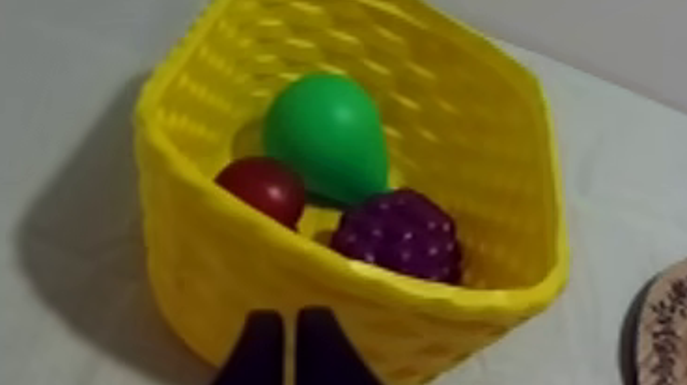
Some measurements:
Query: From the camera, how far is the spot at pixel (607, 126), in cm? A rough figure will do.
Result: 66 cm.
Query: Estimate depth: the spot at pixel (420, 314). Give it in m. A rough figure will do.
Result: 0.27 m.
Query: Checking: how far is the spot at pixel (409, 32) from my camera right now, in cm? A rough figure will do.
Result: 43 cm.
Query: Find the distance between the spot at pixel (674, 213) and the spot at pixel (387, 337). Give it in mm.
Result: 396 mm.
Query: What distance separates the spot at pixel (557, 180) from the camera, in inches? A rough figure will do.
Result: 13 in.
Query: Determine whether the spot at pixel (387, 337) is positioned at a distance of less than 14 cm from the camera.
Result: No.
